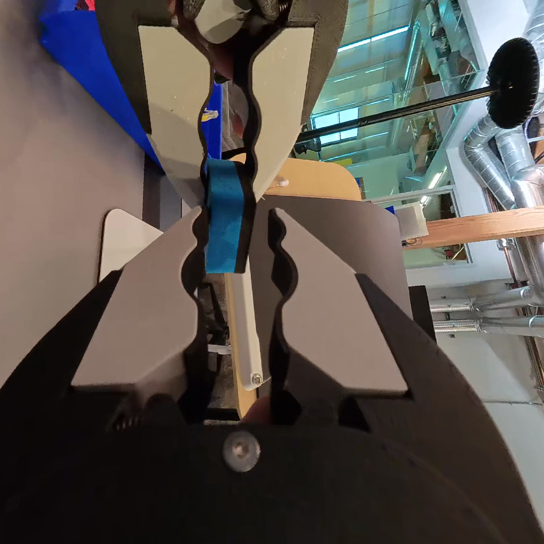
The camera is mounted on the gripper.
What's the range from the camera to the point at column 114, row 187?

about 388 millimetres

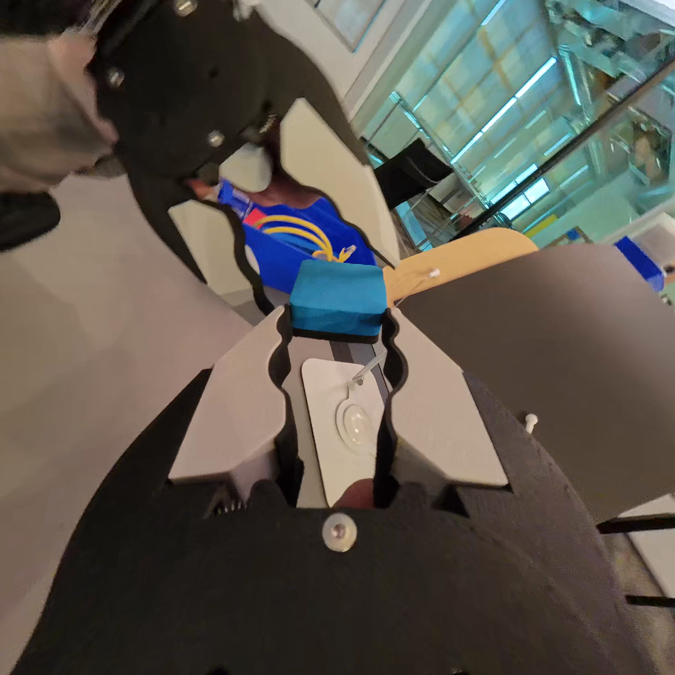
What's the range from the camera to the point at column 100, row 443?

about 248 millimetres

